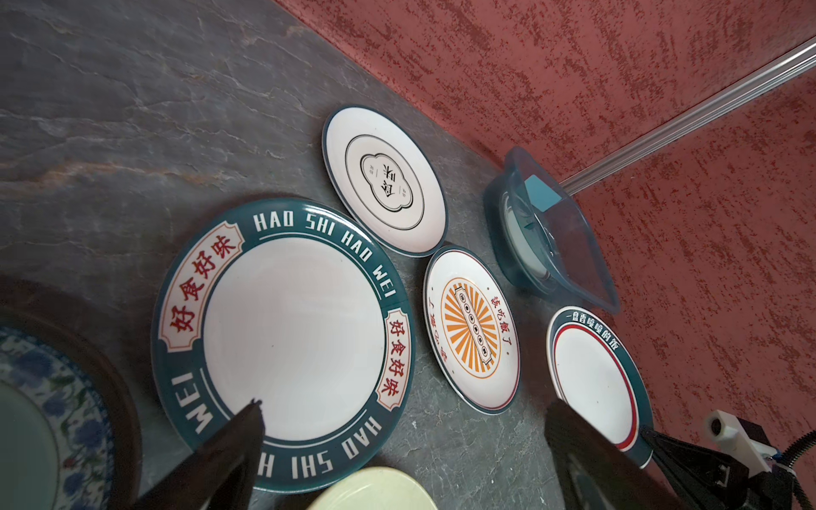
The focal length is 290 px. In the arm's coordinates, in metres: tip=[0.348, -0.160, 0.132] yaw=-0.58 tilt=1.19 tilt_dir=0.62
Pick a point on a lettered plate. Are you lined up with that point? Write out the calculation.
Lettered plate: pixel (287, 336)
Spot straight below the gripper: (263, 437)
Offset right in the image ≈ 0.000 m
Offset up in the image ≈ 0.055 m
Image right, in the arm's axes = (cos(yaw), sin(yaw)) = (cos(-0.58), sin(-0.58)) = (0.836, -0.548)
Image up, in the arm's axes = (-sin(yaw), cos(yaw)) = (0.548, 0.836)
Move = offset right × image right + offset up × image up = 0.000 × (0.836, -0.548) + 0.055 × (0.548, 0.836) = (0.030, 0.046) m
New position = tip + move = (0.348, -0.160) + (0.030, 0.046) = (0.378, -0.114) m
Distance to move = √(0.030² + 0.046²) = 0.055 m
Lined up (within 0.02 m)? 0.055 ≥ 0.02, so no
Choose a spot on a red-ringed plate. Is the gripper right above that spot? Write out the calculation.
Red-ringed plate: pixel (591, 375)
Spot straight below the gripper: (263, 437)
Offset right in the image ≈ 0.376 m
Offset up in the image ≈ 0.069 m
Image right, in the arm's axes = (cos(yaw), sin(yaw)) = (cos(-0.58), sin(-0.58)) = (0.836, -0.548)
Image up, in the arm's axes = (-sin(yaw), cos(yaw)) = (0.548, 0.836)
Move = offset right × image right + offset up × image up = 0.376 × (0.836, -0.548) + 0.069 × (0.548, 0.836) = (0.352, -0.148) m
New position = tip + move = (0.348, -0.160) + (0.352, -0.148) = (0.700, -0.308) m
Distance to move = √(0.352² + (-0.148)²) = 0.382 m
Lined up (within 0.02 m)? 0.382 ≥ 0.02, so no
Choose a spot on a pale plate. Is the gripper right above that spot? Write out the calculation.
Pale plate: pixel (523, 247)
Spot straight below the gripper: (263, 437)
Offset right in the image ≈ 0.297 m
Offset up in the image ≈ 0.228 m
Image right, in the arm's axes = (cos(yaw), sin(yaw)) = (cos(-0.58), sin(-0.58)) = (0.836, -0.548)
Image up, in the arm's axes = (-sin(yaw), cos(yaw)) = (0.548, 0.836)
Move = offset right × image right + offset up × image up = 0.297 × (0.836, -0.548) + 0.228 × (0.548, 0.836) = (0.373, 0.028) m
New position = tip + move = (0.348, -0.160) + (0.373, 0.028) = (0.721, -0.132) m
Distance to move = √(0.373² + 0.028²) = 0.374 m
Lined up (within 0.02 m)? 0.374 ≥ 0.02, so no
